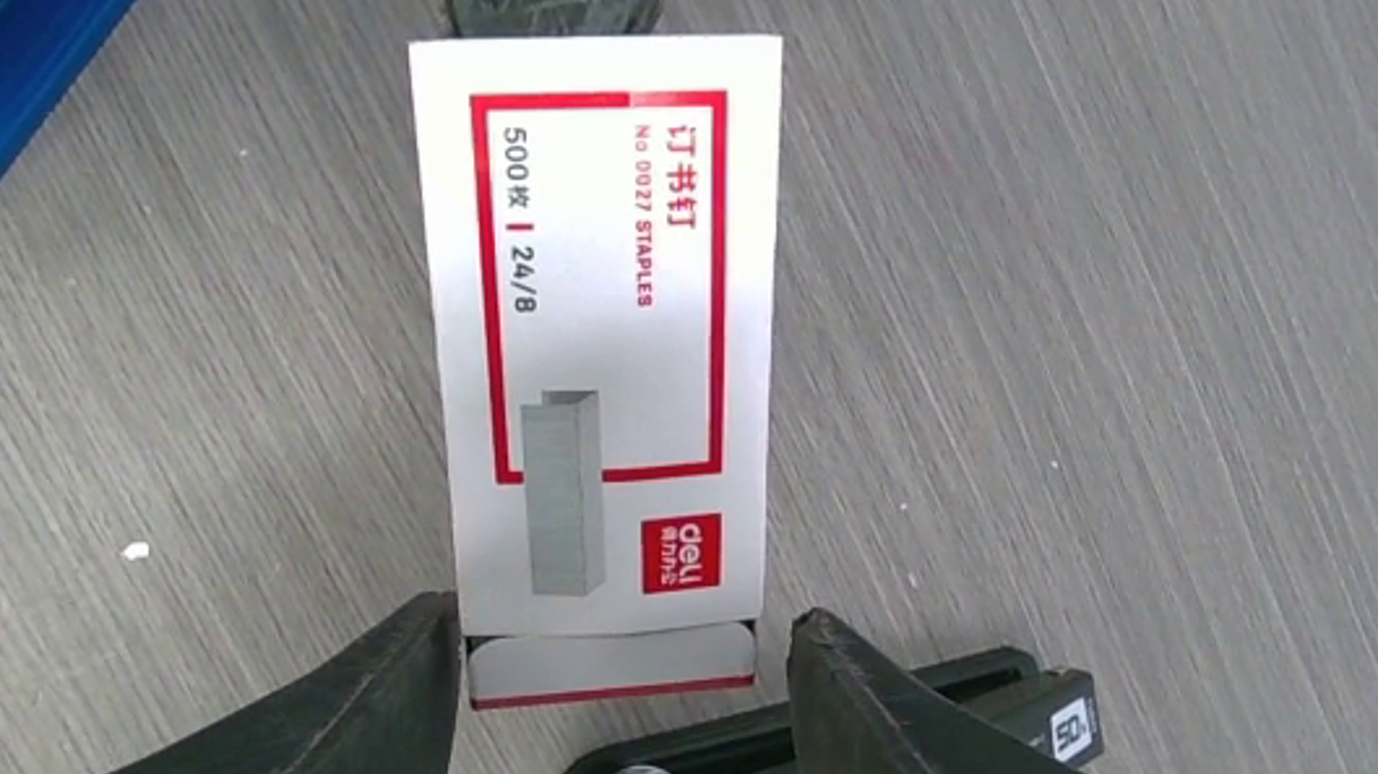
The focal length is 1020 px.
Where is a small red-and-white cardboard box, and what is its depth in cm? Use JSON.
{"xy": [597, 170], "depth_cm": 10.5}
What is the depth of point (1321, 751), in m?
0.356
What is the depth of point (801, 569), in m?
0.286
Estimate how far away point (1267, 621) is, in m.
0.349
